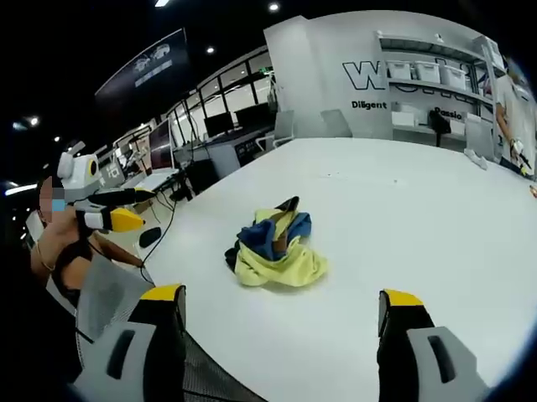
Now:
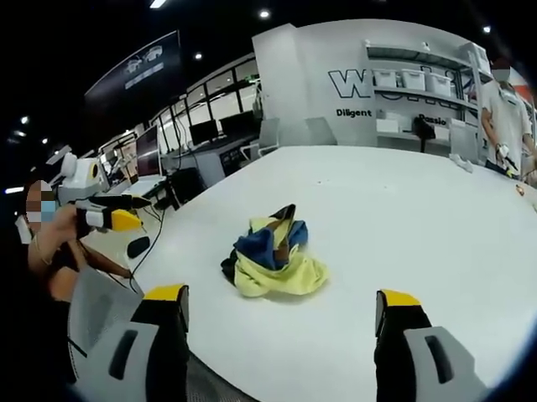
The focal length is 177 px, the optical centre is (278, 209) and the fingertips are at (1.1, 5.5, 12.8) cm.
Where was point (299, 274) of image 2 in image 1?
[297, 266]
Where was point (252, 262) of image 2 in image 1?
[252, 252]
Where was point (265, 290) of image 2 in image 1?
[264, 280]
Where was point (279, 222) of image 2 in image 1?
[283, 214]
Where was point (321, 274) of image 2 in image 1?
[319, 267]
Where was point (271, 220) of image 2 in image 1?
[275, 212]
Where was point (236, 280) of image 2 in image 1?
[236, 270]
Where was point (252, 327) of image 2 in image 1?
[248, 315]
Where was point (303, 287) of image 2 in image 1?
[299, 279]
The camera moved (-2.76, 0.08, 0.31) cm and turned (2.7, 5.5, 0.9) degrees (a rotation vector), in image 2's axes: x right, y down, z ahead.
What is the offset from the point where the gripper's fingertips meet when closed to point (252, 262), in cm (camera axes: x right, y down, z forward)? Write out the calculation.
Match in image 1: (252, 252)
Lens distortion: small
Corrected for the turn = (252, 252) rotated by (-2.7, -5.5, -0.9) degrees = (235, 262)
Parallax in x = 235 − 252 = -17 px
Pixels from centre = 235 − 278 = -43 px
Depth = (focal length × move right − pixels from centre × move ahead) / parallax = (177 × (-2.76) − (-43) × 0.31) / (-17) = (-488.52 − (-13.33)) / (-17) = -475.19 / (-17) = 28.0 cm
Right of the camera ≈ -4.3 cm
Down from the camera ≈ 8.7 cm
Offset = (right, down, depth) − fingertips = (-4.3, 8.7, 28.0) − (1.1, 5.5, 12.8) = (-5.4, 3.2, 15.2) cm
Would closing now pinch that exact spot? no
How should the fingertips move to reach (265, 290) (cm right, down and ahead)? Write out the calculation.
Match in image 1: (264, 280)
Lens distortion: small
Corrected for the turn = (264, 280) rotated by (-2.7, -5.5, -0.9) degrees = (247, 291)
Parallax in x = 247 − 265 = -18 px
Pixels from centre = 247 − 278 = -31 px
Depth = (focal length × move right − pixels from centre × move ahead) / parallax = (177 × (-2.76) − (-31) × 0.31) / (-18) = (-488.52 − (-9.61)) / (-18) = -478.91 / (-18) = 26.6 cm
Right of the camera ≈ -2.0 cm
Down from the camera ≈ 13.1 cm
Offset = (right, down, depth) − fingertips = (-2.0, 13.1, 26.6) − (1.1, 5.5, 12.8) = (-3.1, 7.6, 13.8) cm
Would closing now pinch that exact spot? no
